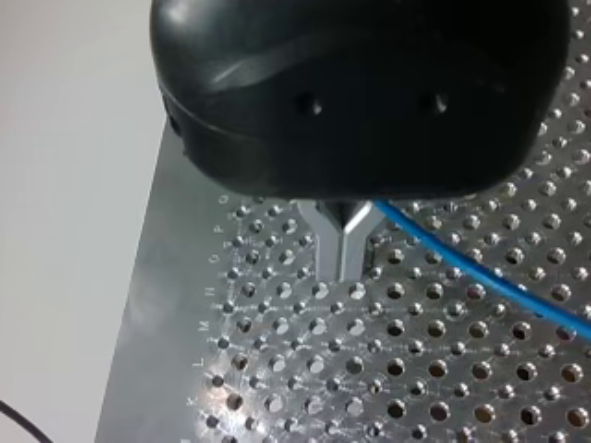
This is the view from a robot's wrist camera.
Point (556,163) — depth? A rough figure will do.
I'd estimate 31 cm.
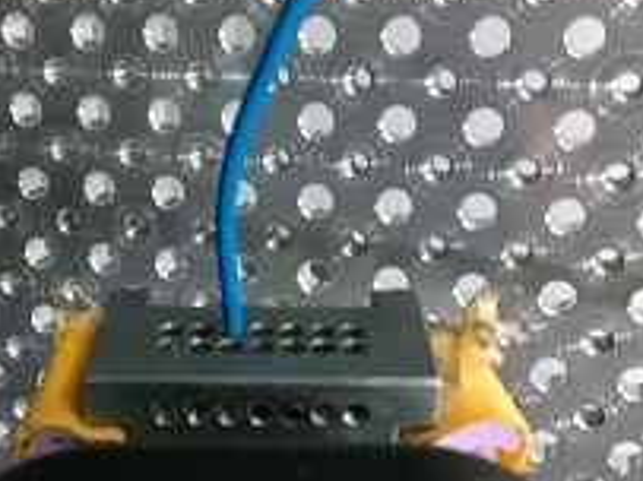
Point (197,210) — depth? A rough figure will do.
I'd estimate 25 cm.
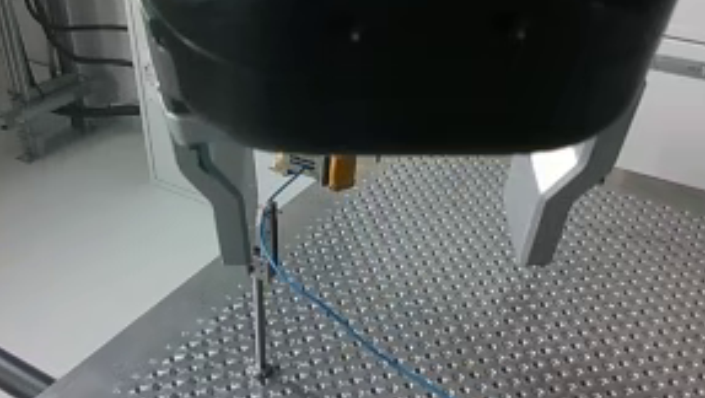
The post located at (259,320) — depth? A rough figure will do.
I'd estimate 58 cm.
